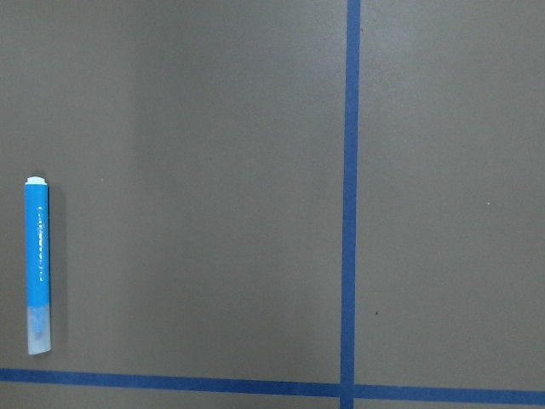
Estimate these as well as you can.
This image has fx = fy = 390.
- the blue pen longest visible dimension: 5.3 inches
